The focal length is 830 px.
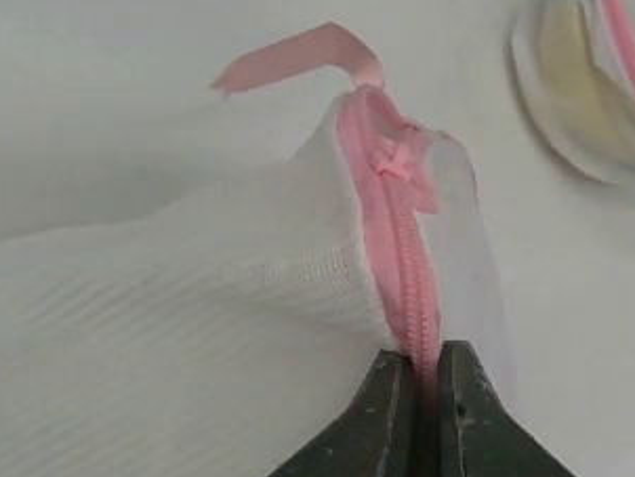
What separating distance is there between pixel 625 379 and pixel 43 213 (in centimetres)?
36.7

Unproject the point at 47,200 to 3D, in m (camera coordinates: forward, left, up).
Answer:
(0.351, 0.107, 0.015)

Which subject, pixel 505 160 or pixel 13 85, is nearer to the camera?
pixel 13 85

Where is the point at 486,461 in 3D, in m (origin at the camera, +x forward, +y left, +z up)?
(0.092, -0.019, -0.026)

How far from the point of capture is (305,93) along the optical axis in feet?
1.470

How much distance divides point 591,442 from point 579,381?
0.038 m

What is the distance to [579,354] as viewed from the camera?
50.0 cm

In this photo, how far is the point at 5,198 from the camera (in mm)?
343

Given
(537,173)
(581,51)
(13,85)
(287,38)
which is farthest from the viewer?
(537,173)

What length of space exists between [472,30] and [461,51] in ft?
0.087

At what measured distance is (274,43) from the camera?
44.7 cm

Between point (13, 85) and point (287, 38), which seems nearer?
point (13, 85)

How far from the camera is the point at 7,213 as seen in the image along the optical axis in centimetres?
34.1

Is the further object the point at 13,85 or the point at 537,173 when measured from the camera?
the point at 537,173

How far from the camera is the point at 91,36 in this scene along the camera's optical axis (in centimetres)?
38.9

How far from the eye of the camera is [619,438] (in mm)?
492

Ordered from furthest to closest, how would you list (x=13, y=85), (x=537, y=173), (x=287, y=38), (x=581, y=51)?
1. (x=537, y=173)
2. (x=581, y=51)
3. (x=287, y=38)
4. (x=13, y=85)

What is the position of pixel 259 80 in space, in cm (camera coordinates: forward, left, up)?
(41.8, 2.7, 7.8)

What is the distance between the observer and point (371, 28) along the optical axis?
495mm

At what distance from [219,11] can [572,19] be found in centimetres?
21.8

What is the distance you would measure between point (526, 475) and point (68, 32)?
344mm

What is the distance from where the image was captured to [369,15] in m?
0.498
